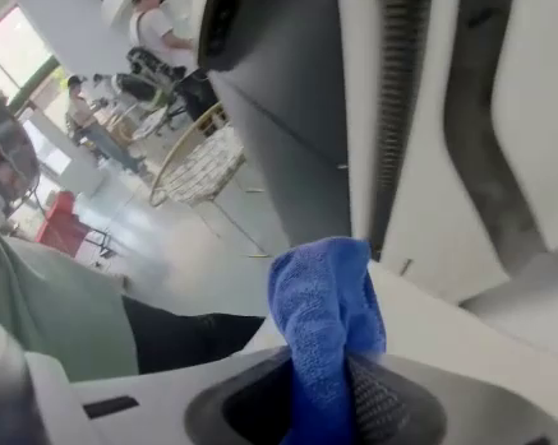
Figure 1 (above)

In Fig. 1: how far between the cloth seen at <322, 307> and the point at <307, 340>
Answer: 1.8 centimeters
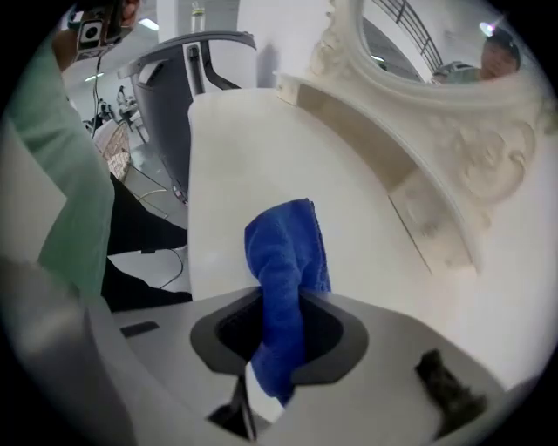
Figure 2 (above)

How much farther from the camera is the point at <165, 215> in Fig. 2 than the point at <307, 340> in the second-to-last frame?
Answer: 86.9 centimeters
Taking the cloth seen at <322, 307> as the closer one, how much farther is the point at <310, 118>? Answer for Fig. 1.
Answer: 14.0 centimeters
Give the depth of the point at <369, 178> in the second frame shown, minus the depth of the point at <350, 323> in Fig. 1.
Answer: 12.3 centimeters
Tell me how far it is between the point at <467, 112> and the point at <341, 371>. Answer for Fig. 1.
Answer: 20.9 centimeters
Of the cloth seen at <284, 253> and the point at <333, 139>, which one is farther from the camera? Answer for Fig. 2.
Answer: the point at <333, 139>
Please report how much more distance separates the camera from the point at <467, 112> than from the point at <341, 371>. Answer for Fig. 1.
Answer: 2.9 centimeters
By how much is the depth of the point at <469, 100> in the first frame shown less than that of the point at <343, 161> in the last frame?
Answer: 13.4 centimeters
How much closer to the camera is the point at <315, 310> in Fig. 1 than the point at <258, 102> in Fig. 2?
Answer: 24.3 centimeters
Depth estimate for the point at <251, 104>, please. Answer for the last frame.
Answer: 31.7 centimeters
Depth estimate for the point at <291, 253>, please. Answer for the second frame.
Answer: 10.2 centimeters
